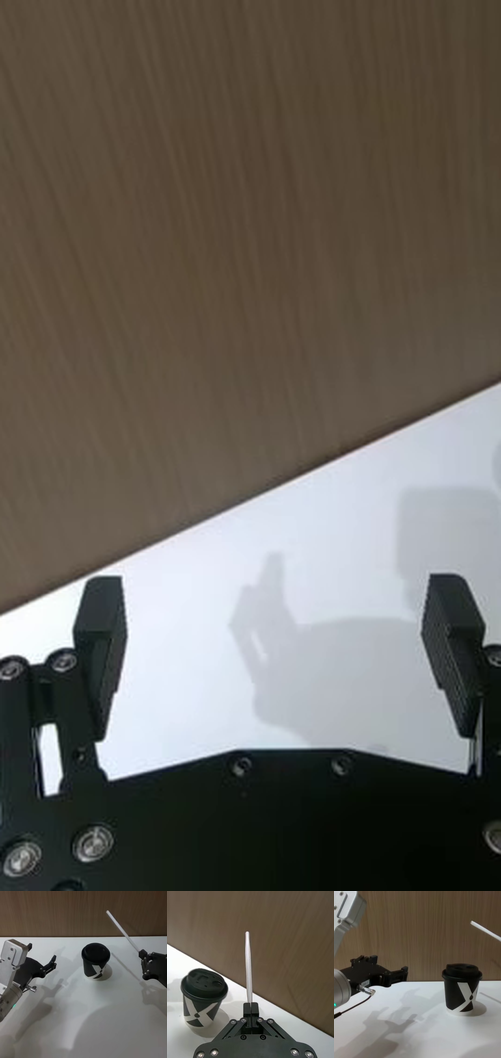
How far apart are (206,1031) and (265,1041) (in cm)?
21.3

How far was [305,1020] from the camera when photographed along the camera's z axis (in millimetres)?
442

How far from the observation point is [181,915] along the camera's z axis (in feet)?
1.604

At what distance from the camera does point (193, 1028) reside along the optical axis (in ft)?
0.932

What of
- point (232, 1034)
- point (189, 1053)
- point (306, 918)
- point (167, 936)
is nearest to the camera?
point (232, 1034)

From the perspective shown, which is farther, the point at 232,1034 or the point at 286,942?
the point at 286,942

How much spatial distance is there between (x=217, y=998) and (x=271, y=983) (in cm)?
23.2

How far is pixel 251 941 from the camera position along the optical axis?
42.2 cm

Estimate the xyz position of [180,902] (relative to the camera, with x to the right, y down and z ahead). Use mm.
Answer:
(-237, -246, 471)

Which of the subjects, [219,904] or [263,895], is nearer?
[263,895]

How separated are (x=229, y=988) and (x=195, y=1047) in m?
0.213

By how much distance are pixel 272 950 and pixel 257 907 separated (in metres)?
0.122

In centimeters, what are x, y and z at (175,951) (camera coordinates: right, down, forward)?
(-28.6, -8.8, 53.0)

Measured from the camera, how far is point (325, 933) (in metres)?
0.343

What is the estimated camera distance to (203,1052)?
0.105m

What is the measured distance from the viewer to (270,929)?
1.276 ft

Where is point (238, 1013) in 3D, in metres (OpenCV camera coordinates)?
(-0.030, 0.098, 0.364)

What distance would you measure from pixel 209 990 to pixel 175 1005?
13.7 centimetres

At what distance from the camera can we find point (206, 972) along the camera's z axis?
0.908 ft

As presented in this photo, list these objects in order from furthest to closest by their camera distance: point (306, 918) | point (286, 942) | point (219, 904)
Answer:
point (219, 904), point (286, 942), point (306, 918)

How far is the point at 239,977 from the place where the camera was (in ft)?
1.584

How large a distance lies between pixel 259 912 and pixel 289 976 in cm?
19.3

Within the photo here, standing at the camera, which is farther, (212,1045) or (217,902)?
(217,902)
